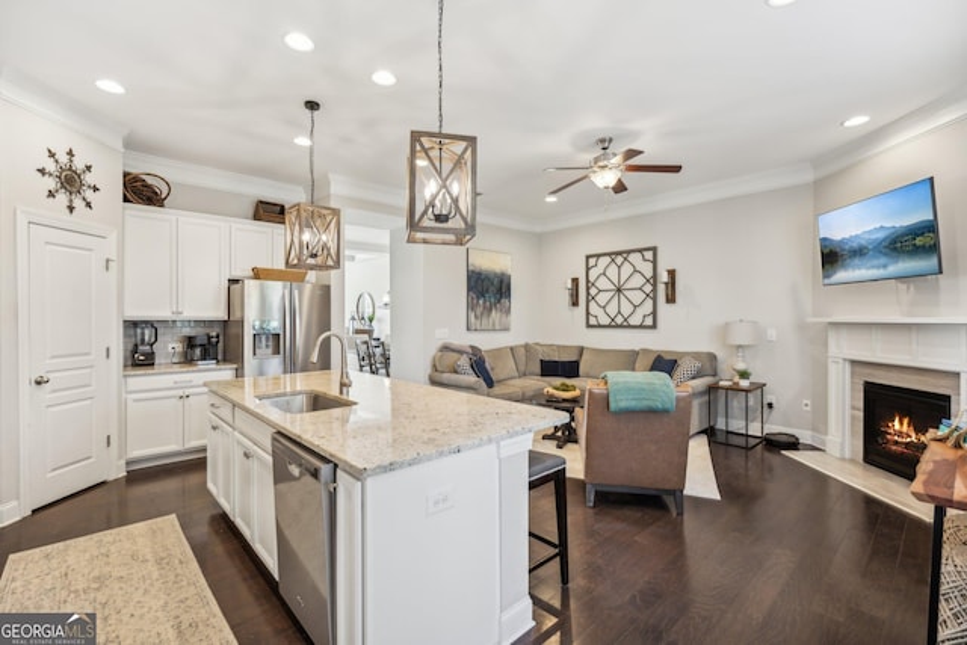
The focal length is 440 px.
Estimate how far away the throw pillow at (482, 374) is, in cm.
544.5
